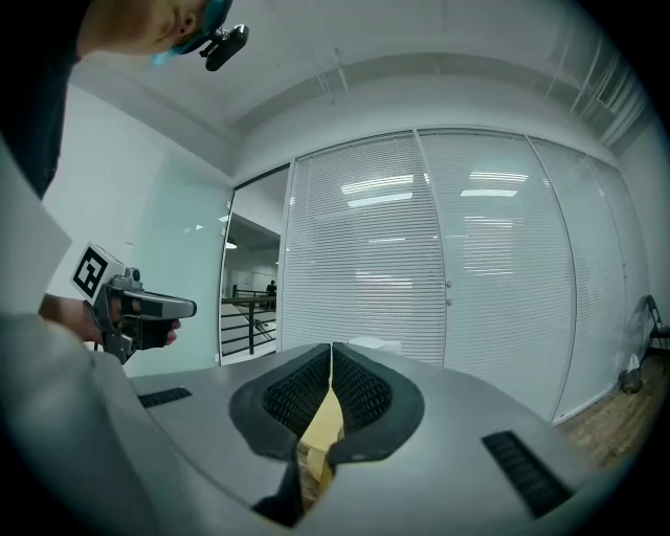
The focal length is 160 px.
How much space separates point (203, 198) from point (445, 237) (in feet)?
7.526

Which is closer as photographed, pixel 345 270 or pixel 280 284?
pixel 345 270

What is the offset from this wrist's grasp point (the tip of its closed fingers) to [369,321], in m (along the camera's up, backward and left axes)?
(-0.307, -0.851, -0.220)

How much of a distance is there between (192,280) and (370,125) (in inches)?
92.10

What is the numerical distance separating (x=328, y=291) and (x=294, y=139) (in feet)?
5.561

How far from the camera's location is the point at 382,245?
3.307ft

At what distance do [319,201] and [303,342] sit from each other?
1.117 m

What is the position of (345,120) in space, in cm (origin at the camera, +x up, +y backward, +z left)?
(147.9, -128.4, -10.8)

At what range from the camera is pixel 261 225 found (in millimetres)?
2655

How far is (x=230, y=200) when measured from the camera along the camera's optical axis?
1.720 metres

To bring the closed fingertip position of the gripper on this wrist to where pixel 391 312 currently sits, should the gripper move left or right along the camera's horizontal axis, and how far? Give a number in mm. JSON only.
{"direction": "right", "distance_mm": 348}

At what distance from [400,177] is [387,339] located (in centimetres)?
113.0

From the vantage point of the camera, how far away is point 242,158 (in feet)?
5.942

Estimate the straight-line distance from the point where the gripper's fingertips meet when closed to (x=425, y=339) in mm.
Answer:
974

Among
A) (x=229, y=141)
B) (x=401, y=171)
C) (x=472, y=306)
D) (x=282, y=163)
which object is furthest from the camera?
(x=229, y=141)

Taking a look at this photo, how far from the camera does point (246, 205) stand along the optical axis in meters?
2.346

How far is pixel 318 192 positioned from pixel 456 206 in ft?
3.455

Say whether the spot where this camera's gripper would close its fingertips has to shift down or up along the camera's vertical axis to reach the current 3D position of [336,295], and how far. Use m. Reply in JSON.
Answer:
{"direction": "down", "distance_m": 0.156}

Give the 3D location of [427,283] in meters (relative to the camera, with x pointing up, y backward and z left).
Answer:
(-0.108, -0.869, -0.554)

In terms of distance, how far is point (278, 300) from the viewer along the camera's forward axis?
3.974 ft

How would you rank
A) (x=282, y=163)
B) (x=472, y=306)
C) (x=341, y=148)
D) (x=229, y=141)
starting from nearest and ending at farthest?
(x=472, y=306) < (x=341, y=148) < (x=282, y=163) < (x=229, y=141)

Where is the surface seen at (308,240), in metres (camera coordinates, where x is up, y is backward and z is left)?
(0.196, -1.218, 0.213)

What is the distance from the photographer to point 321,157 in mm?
1329

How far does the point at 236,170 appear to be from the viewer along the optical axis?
1805 millimetres

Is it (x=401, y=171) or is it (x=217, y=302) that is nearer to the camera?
(x=401, y=171)

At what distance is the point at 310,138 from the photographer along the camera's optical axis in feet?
4.585
